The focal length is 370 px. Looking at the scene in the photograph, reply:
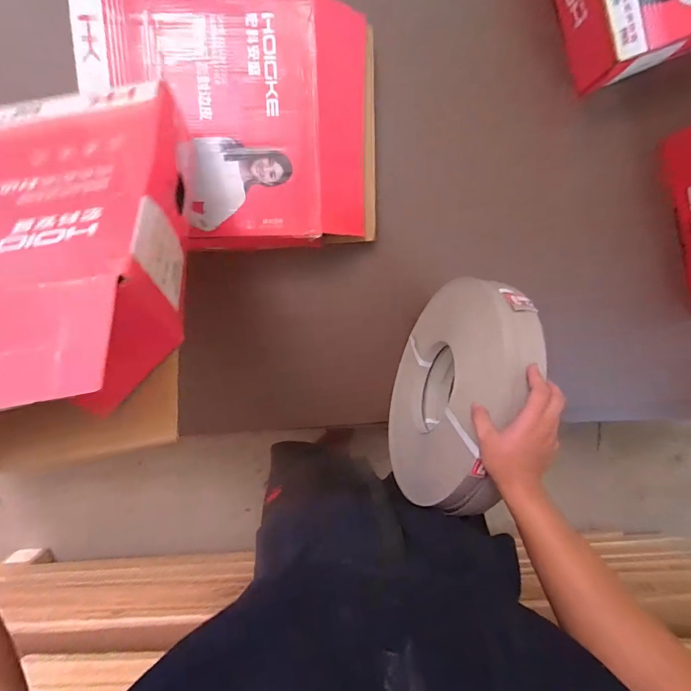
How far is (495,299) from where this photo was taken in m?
0.549

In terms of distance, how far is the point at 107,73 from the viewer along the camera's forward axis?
2.154 feet

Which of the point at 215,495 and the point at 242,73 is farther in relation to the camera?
the point at 215,495

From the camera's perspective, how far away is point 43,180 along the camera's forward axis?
0.459 m

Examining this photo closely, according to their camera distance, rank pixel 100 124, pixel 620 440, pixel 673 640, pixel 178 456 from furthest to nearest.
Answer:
pixel 620 440
pixel 178 456
pixel 100 124
pixel 673 640

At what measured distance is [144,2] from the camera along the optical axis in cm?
63.1

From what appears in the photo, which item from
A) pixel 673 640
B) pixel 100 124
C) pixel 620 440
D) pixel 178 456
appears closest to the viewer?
pixel 673 640

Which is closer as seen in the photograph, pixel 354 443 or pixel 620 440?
pixel 354 443

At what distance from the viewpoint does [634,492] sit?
1.597m

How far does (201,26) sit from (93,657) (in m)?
1.298

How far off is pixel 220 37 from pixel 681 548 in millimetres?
1814

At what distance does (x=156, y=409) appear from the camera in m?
0.401

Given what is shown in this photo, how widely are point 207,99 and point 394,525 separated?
0.760m

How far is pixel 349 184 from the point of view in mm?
737

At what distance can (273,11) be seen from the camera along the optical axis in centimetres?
64.5

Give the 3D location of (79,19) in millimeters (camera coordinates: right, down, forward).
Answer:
(-451, -551, 623)

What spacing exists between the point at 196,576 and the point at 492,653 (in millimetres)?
1030

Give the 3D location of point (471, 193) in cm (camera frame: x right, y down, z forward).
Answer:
(41.0, -49.4, 122.3)

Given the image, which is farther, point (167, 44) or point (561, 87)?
point (561, 87)

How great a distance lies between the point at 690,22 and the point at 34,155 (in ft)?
3.520

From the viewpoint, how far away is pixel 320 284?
85.1 cm

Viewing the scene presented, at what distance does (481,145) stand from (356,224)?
0.638 metres

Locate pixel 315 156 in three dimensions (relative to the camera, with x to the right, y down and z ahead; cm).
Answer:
(-5.6, -34.6, 68.3)
